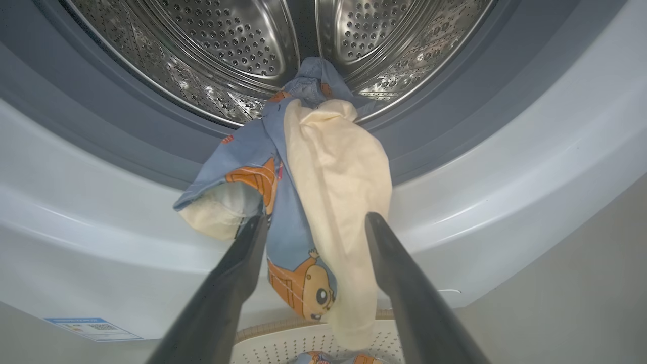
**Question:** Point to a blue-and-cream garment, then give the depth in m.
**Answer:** (334, 167), 0.153 m

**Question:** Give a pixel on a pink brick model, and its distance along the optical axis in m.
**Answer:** no pink brick model visible

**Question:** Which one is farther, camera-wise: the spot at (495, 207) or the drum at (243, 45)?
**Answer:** the drum at (243, 45)

